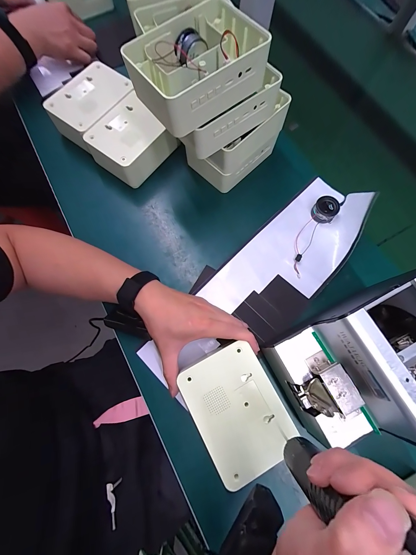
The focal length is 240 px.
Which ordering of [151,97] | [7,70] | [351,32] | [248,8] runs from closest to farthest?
1. [151,97]
2. [248,8]
3. [7,70]
4. [351,32]

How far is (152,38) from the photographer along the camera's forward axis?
0.886 feet

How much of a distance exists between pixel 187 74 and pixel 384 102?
655mm

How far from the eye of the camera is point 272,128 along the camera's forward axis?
0.375 m

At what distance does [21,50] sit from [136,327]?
0.577 metres

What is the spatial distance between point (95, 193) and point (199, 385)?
0.368 metres

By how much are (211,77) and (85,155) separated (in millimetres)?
312

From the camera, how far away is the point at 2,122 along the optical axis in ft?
1.633

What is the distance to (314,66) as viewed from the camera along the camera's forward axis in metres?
0.524

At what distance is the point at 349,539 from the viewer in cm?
10.7

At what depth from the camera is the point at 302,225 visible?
40.5cm

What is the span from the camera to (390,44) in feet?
1.953

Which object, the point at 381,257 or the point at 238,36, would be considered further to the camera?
the point at 381,257

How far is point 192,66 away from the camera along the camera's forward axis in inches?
10.70

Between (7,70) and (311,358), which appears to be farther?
(7,70)

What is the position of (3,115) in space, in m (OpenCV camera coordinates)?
(-0.424, -0.334, 0.493)

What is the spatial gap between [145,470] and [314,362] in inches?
13.18

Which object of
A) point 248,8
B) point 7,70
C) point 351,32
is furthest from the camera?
point 351,32

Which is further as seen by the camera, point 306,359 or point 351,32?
point 351,32

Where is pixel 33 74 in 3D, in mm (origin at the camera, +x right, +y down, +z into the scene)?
(-358, -414, 489)

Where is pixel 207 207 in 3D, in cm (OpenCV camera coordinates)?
(0.0, -12.8, 44.0)

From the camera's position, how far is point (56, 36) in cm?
49.4

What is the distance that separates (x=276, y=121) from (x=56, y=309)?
3.560 ft
